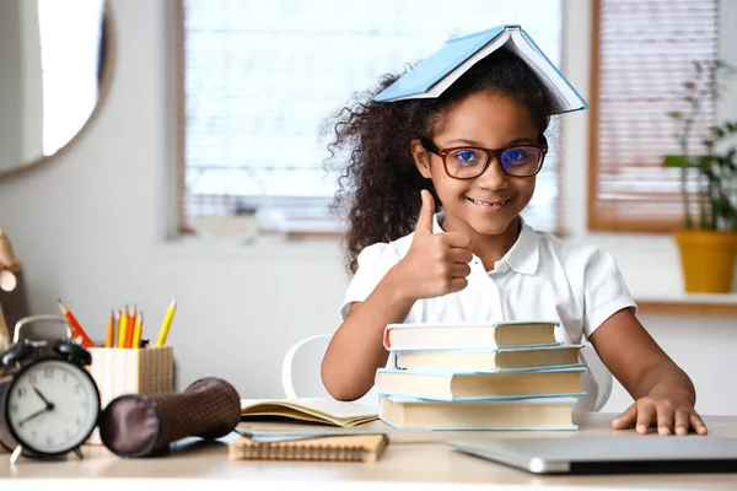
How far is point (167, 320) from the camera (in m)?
2.008
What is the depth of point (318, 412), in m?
1.911
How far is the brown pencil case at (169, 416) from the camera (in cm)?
164.3
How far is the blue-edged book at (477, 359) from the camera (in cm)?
183.6
